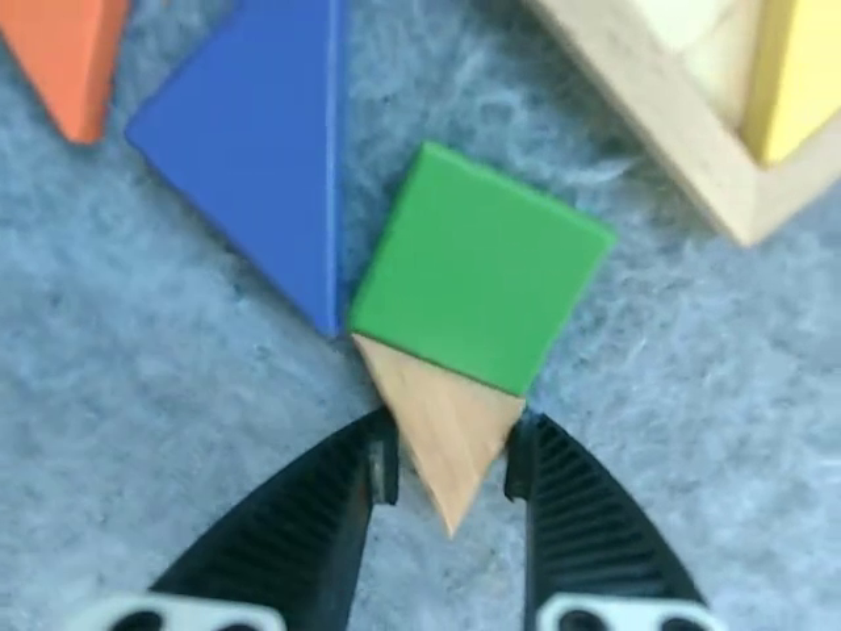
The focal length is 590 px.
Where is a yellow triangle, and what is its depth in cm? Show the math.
Location: (454, 420)
Edges: (402, 435), (495, 389)
Span in the image = √((495 − 402)² + (435 − 389)²) = 104 px
Actual span ≈ 2.0 cm
Distance from the camera = focal length × actual span ÷ span in the image = 590 × 2.0 ÷ 104 = 11.3 cm
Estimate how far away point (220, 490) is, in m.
0.127
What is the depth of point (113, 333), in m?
0.114
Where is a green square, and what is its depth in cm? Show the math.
Location: (482, 266)
Edges: (384, 232), (566, 317)
Span in the image = √((566 − 384)² + (317 − 232)²) = 201 px
Actual span ≈ 3.4 cm
Distance from the camera = focal length × actual span ÷ span in the image = 590 × 3.4 ÷ 201 = 10.0 cm
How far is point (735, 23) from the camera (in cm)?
9.1
